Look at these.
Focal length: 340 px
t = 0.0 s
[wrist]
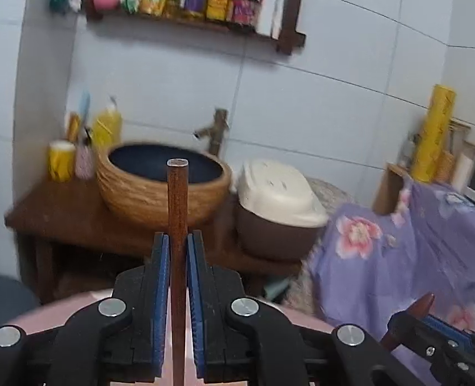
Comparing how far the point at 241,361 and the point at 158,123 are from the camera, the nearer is the point at 241,361.
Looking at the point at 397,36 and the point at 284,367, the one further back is the point at 397,36.
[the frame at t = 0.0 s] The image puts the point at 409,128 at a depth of 129.9 centimetres.
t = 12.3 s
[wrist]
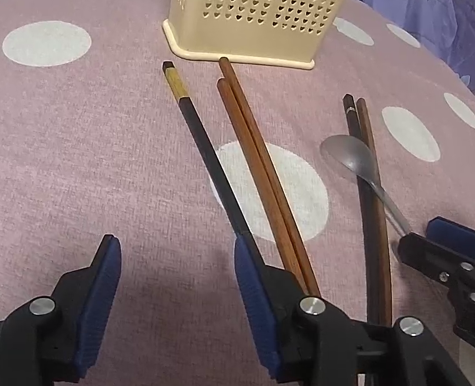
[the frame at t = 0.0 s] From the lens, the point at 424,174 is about 113.1 centimetres away.
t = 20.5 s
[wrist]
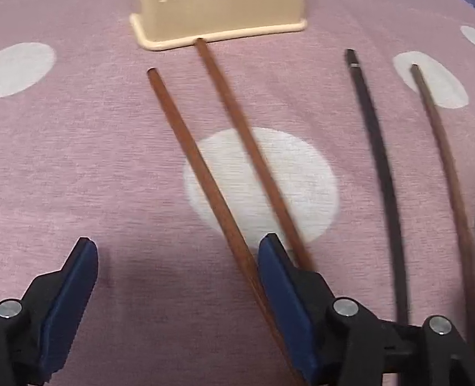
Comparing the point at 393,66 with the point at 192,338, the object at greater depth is the point at 393,66.
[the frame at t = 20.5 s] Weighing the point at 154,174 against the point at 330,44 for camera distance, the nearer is the point at 154,174.
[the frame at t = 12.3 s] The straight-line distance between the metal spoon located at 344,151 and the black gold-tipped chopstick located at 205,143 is 10.1 centimetres.
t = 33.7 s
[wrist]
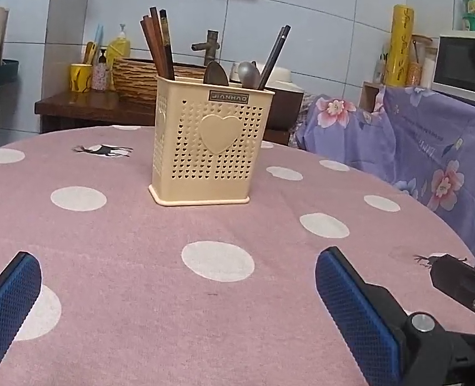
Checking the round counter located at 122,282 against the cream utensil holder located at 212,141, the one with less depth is the round counter.
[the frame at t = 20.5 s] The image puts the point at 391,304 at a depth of 12.7 centimetres.
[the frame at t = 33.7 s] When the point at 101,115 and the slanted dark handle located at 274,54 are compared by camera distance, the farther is the point at 101,115.
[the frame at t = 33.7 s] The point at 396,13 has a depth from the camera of 118.7 centimetres.
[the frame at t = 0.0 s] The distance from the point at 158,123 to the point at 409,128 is 102.6 centimetres.
